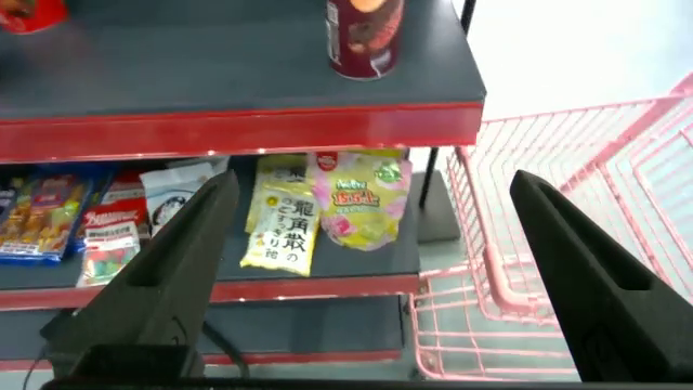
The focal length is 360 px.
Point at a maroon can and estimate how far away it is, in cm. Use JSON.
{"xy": [364, 21], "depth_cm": 27.4}
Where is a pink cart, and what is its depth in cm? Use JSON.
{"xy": [610, 151], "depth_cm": 66.4}
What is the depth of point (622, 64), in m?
1.807
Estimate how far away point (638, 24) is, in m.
1.975
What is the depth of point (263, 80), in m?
0.324
